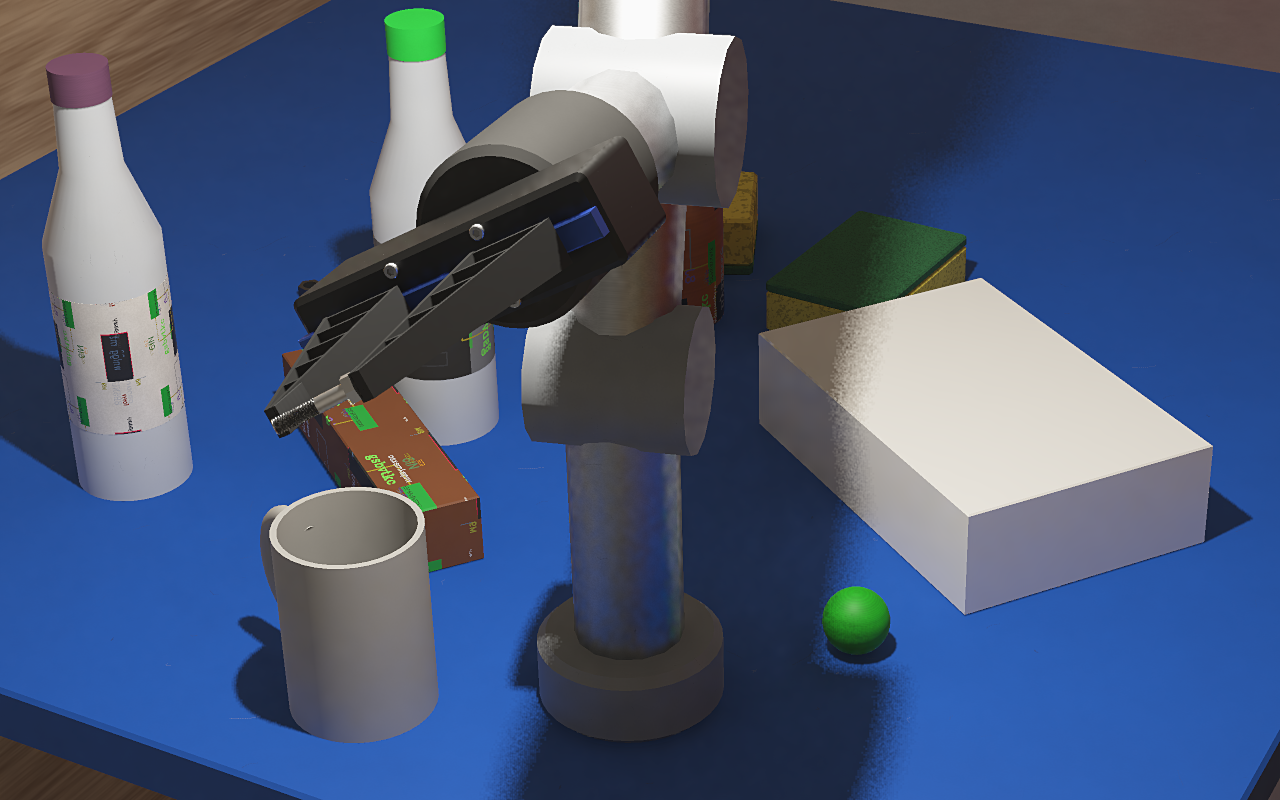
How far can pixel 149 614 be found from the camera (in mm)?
1227

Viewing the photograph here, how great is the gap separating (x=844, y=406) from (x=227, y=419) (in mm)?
351

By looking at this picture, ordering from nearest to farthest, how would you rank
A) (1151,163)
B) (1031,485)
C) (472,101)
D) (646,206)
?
(646,206)
(1031,485)
(1151,163)
(472,101)

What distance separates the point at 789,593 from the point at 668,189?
0.35 metres

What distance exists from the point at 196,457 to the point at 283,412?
65.5 cm

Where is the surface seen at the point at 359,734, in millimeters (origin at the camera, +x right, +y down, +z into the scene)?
(-125, 149, 1129)

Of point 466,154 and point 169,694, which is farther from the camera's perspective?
point 169,694

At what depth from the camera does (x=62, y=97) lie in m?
1.23

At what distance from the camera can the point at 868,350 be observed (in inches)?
52.12

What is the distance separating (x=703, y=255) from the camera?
4.723ft

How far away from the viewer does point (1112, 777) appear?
3.590 ft

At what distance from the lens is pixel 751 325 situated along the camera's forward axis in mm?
1475

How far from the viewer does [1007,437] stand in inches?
48.84

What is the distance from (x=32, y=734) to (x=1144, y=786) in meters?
0.51

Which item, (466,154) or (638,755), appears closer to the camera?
(466,154)

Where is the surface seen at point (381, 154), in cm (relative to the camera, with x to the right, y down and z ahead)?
(-13.3, -12.7, 130.7)

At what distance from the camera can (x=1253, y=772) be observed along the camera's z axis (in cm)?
109.5
